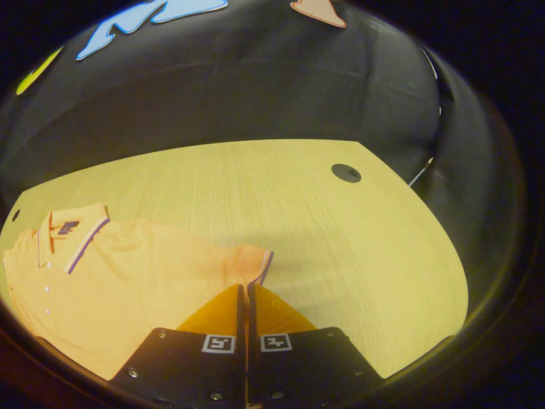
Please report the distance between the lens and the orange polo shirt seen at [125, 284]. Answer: roughly 11.1 centimetres
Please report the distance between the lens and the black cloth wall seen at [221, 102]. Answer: roughly 27.4 centimetres
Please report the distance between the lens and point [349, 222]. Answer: roughly 19.4 centimetres
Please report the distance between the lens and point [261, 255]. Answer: roughly 15.4 centimetres
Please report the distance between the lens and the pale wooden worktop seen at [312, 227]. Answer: roughly 18.5 centimetres
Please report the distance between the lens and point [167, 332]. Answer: roughly 5.3 centimetres
